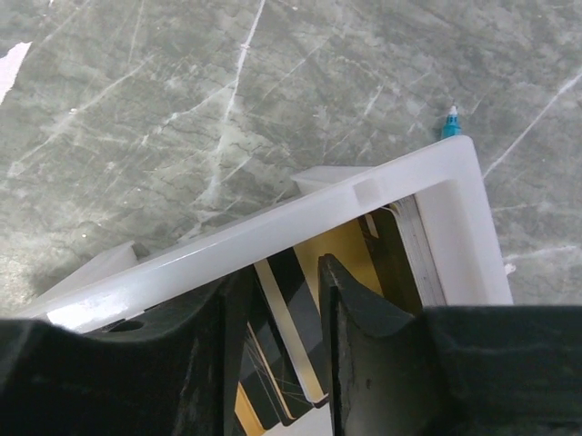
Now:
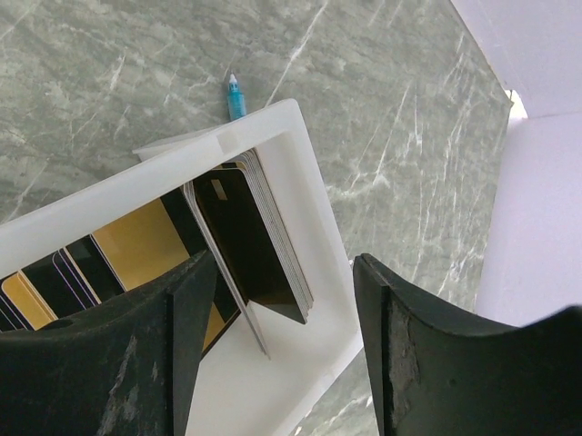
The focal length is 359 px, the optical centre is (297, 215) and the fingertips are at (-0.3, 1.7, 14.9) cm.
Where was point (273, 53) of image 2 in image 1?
[537, 84]
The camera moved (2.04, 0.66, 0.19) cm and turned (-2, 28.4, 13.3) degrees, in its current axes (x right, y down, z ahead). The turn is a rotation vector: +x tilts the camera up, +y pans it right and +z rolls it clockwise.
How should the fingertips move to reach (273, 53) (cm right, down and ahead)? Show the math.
Same point in image 1: (537, 84)
Lens distortion: small, but the shift is too small to rely on once the turn is undone
Estimated depth ≈ 22.2 cm
Right of the camera = (x - centre x) · depth / focal length = (273 - 297) · 22.2 / 359 = -1.5 cm
Down from the camera = (y - centre y) · depth / focal length = (53 - 215) · 22.2 / 359 = -10.0 cm
Offset = (right, down, depth) - fingertips = (-1.5, -10.0, 22.2) - (-0.3, 1.7, 14.9) = (-1.2, -11.7, 7.3) cm
If I closed now, would that point be between the fingertips? no
